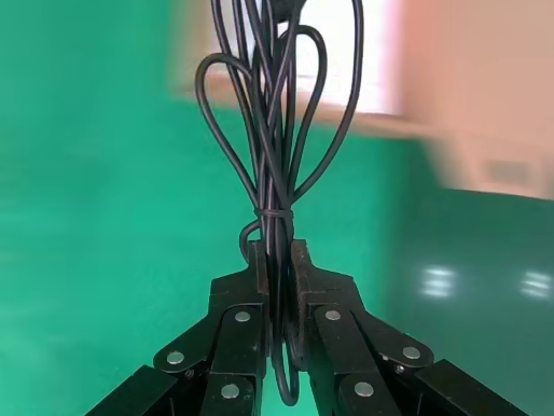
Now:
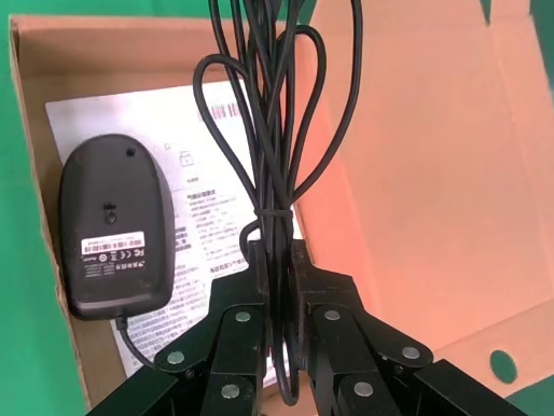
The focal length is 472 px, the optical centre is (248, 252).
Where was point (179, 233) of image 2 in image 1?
out of view
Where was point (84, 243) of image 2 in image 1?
out of view
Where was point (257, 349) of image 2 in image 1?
on the gripper
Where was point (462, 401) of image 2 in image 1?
on the gripper
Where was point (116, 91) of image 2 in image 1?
out of view
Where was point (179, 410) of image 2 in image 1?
on the gripper
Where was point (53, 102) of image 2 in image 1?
out of view
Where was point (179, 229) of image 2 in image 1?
out of view
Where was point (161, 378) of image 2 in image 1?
on the gripper
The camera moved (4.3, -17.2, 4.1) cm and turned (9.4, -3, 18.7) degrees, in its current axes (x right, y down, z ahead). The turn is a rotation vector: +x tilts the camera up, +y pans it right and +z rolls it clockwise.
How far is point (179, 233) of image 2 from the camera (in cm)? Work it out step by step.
Match in image 1: out of view, so can't triangulate
Depth ≈ 31.9 cm
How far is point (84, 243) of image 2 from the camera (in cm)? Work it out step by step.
Match in image 1: out of view, so can't triangulate
Depth ≈ 26.1 cm
